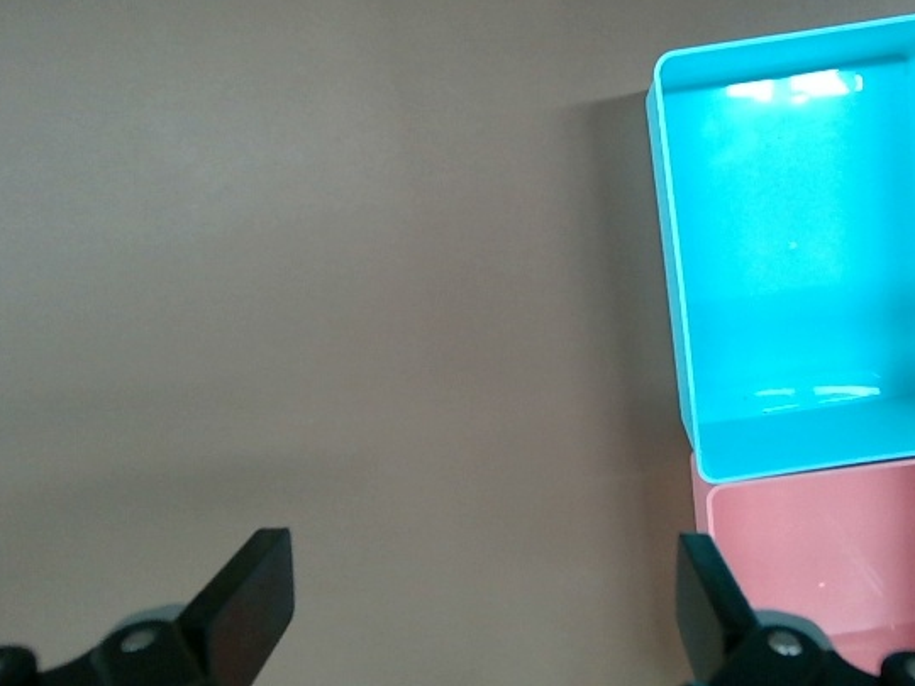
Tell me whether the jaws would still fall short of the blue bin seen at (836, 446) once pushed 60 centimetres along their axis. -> No
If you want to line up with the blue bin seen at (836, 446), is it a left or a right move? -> Right
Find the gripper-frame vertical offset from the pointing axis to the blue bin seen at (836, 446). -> 8.5 centimetres down
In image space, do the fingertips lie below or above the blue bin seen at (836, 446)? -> Below
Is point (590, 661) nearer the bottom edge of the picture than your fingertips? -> Yes
